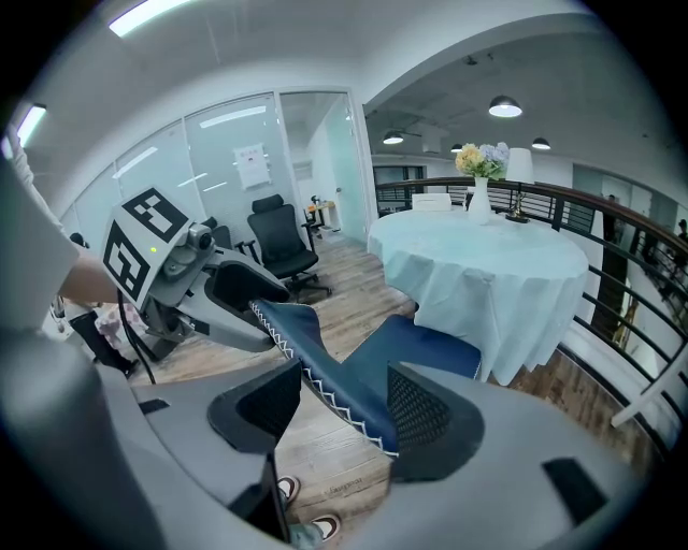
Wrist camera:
- How far does the surface at (371,259) lie from the point of view of this shot? Answer in meters.
- 2.28 m
- Distance from camera to the surface at (270,251): does it exceed 0.7 m? True or false?
- True
- At what distance from the camera does the surface at (233,362) appear? Answer in meters.
- 1.07 m
- Does the camera see the surface at (203,278) at a greater distance than the surface at (311,215)? True or false?
- False
- Determine whether the surface at (370,193) or the surface at (362,248) is closer to the camera.
- The surface at (370,193)
